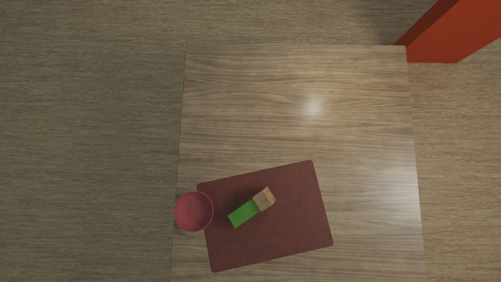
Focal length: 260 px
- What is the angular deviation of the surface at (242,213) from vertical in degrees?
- 89°
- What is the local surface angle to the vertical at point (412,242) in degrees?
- 90°
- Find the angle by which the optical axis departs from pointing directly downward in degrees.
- 10°
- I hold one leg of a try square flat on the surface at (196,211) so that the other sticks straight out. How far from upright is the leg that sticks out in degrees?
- 0°
